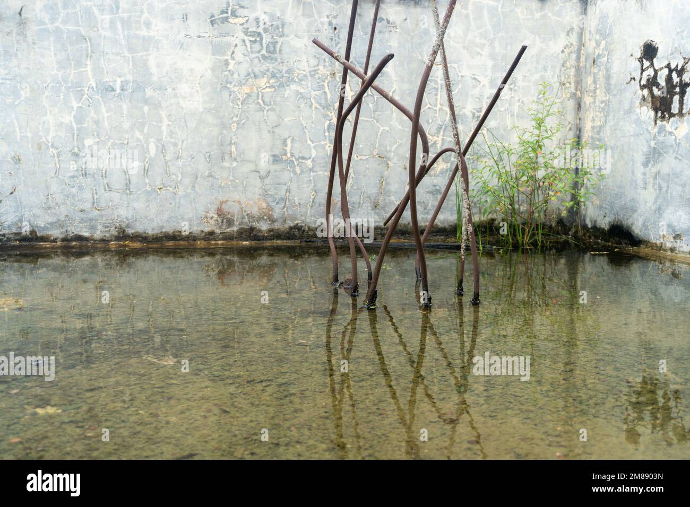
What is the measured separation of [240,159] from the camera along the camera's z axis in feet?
16.1

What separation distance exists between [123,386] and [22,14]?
3775 millimetres

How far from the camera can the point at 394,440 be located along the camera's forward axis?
1.60m

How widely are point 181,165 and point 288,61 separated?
3.72 feet

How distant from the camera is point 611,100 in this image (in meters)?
4.77

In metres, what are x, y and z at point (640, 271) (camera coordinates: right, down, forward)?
(1.76, 0.11, 3.80)

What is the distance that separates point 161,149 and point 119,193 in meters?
0.45

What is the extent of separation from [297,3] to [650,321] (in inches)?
137

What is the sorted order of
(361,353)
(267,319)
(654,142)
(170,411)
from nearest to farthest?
(170,411) < (361,353) < (267,319) < (654,142)

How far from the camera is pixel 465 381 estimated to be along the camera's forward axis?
202cm

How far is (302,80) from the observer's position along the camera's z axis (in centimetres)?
490

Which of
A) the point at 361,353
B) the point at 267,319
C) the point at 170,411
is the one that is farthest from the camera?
the point at 267,319

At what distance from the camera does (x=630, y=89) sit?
4555 millimetres

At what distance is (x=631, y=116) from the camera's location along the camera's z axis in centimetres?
455

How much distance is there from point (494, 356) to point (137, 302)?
178cm

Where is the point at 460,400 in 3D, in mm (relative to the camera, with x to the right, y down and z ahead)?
(339, 429, 1865)

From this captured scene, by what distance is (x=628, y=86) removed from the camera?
4.58 m

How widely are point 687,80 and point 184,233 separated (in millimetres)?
3613

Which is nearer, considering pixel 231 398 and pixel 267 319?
pixel 231 398

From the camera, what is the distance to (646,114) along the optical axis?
4383 mm

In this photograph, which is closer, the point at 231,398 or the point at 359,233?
the point at 231,398

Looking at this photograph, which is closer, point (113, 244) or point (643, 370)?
point (643, 370)
